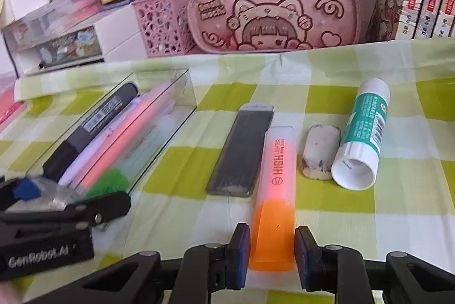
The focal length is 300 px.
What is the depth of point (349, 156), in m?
0.181
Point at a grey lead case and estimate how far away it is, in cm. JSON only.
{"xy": [238, 150], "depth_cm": 23.6}
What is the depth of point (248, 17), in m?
0.347
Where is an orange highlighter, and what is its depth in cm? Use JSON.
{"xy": [275, 197], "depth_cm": 16.4}
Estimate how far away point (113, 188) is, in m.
0.203
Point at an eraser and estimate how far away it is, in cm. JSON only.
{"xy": [320, 151], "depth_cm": 21.4}
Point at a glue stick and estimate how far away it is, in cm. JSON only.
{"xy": [363, 137], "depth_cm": 19.2}
